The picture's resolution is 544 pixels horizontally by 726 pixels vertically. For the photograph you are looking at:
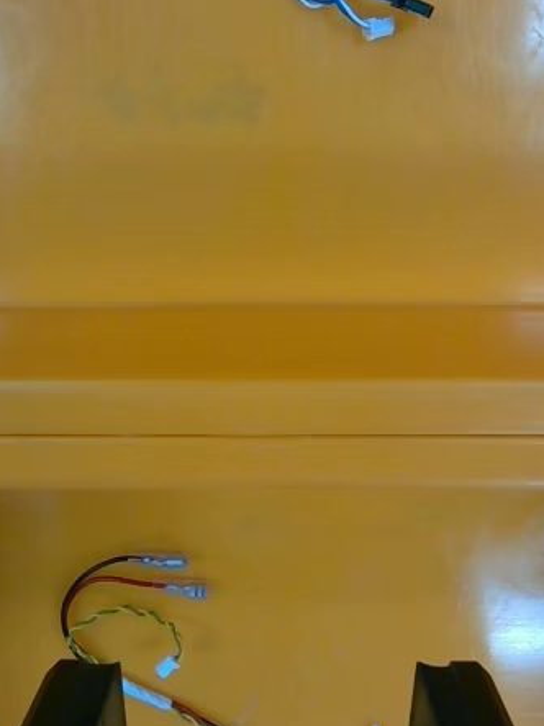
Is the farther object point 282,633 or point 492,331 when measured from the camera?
point 282,633

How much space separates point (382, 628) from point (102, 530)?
4.63 inches

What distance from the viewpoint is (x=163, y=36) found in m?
0.195

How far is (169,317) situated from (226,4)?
9.7cm

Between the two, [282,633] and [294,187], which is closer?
[294,187]

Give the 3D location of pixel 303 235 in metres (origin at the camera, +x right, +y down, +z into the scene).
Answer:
(0.010, -0.042, 0.213)

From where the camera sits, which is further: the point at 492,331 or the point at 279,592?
the point at 279,592

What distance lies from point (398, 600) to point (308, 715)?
0.223 feet

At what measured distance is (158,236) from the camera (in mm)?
214

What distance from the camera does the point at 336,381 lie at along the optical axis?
0.163m

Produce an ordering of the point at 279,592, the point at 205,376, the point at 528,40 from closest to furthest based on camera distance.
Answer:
1. the point at 205,376
2. the point at 528,40
3. the point at 279,592

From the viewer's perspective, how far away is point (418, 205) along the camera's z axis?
0.687 ft

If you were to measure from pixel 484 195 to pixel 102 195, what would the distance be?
0.405 ft

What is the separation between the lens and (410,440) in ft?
0.545

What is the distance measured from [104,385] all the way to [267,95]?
10.4 cm

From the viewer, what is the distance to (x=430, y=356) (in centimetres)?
17.9

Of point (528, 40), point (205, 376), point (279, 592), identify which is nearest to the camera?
point (205, 376)

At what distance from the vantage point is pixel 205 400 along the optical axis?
0.537 feet

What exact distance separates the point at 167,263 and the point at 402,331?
3.16 inches

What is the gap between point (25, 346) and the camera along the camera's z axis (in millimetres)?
187

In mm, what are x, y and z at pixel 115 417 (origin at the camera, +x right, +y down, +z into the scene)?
(-40, 14, 165)

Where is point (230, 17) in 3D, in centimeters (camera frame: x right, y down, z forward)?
(-1.3, -10.4, 19.3)

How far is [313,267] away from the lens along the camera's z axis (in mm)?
216
